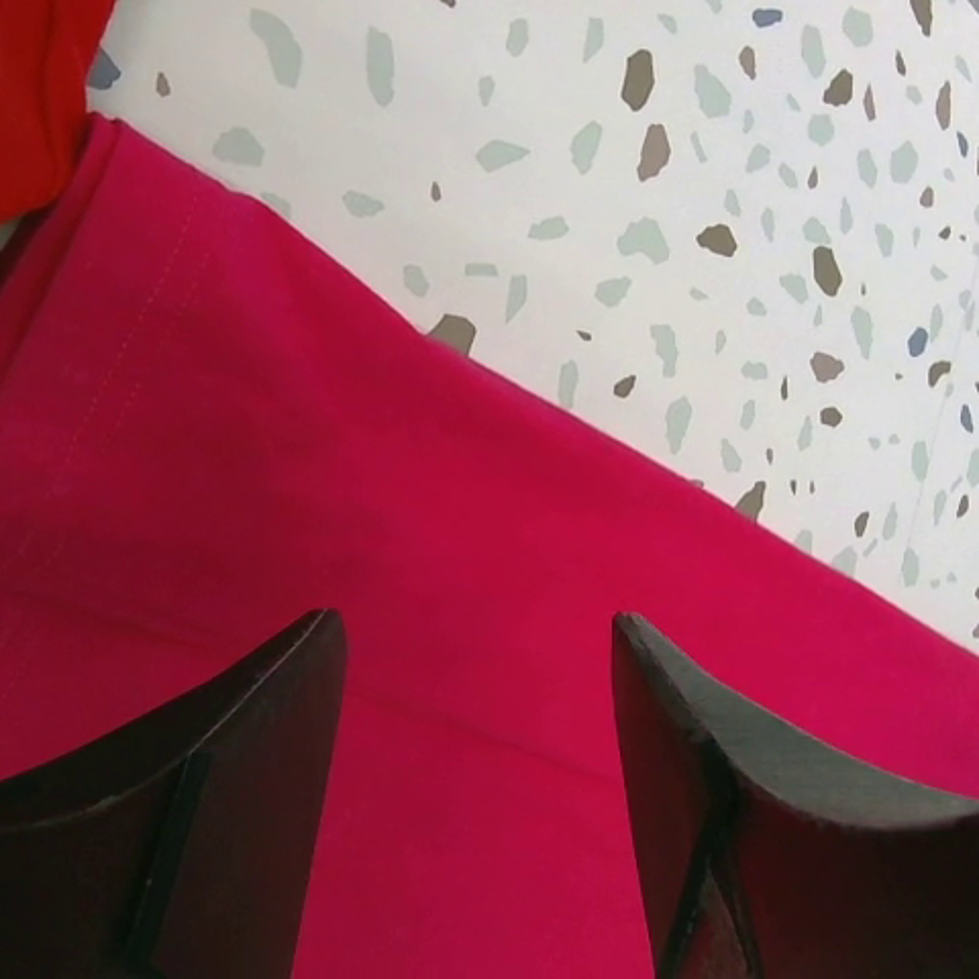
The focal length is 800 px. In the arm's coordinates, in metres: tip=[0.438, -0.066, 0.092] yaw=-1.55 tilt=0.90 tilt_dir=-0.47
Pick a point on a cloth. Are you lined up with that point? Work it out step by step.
Cloth: at (172, 439)
Where the gripper would land if lowered straight down: (336, 567)
Offset right in the picture ≈ -0.041 m
Offset up in the picture ≈ 0.035 m
Picture right, in the arm's axes = (cos(yaw), sin(yaw)) = (cos(-1.55), sin(-1.55)) = (0.021, -1.000)
Picture up, in the arm's axes = (-sin(yaw), cos(yaw)) = (1.000, 0.021)
Move = offset right × picture right + offset up × picture up = -0.041 × (0.021, -1.000) + 0.035 × (1.000, 0.021) = (0.034, 0.042) m
Target = tip + move = (0.438, -0.066) + (0.034, 0.042) = (0.472, -0.024) m
Length of the move = √(0.034² + 0.042²) = 0.054 m
Lined up (within 0.02 m)? 0.054 ≥ 0.02, so no
